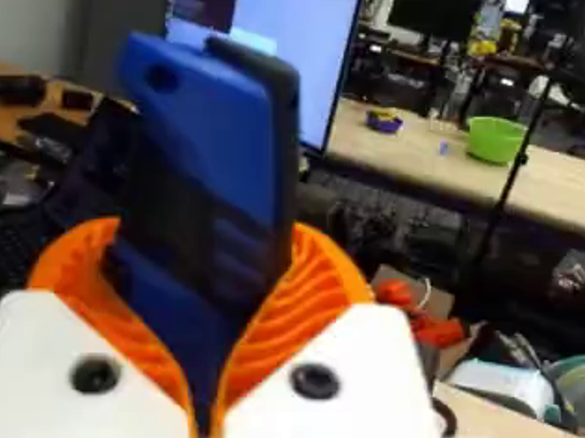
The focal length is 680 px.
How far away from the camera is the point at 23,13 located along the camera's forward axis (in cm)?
288.2

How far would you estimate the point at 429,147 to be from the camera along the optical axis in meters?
2.480

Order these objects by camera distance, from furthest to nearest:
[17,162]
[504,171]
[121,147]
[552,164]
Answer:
[17,162] → [552,164] → [504,171] → [121,147]

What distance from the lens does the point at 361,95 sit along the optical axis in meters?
2.961

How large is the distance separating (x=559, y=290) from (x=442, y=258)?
19.98 inches

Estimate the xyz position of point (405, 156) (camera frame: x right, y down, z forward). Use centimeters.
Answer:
(35.6, -20.3, 227.5)

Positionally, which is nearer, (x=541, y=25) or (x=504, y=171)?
(x=504, y=171)

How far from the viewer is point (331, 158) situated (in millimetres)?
2126

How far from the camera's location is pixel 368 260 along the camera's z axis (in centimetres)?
273.7

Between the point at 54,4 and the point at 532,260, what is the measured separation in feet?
7.738

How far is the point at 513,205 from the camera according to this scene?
7.005 ft

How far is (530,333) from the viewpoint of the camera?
2.263 metres

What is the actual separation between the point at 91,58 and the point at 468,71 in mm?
2897

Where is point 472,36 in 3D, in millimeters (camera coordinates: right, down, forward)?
(1287, -1338, 5164)

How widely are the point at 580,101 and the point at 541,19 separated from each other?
0.779 m

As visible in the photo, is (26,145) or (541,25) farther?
(541,25)

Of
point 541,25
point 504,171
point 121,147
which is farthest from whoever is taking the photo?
point 541,25

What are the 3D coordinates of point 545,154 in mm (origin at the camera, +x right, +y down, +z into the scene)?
(956, -252, 2804)

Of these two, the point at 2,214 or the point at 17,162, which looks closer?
the point at 2,214

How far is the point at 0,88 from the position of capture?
174.1cm

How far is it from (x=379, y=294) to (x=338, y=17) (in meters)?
0.597

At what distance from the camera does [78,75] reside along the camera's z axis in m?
3.374

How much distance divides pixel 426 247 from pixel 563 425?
77.11 inches
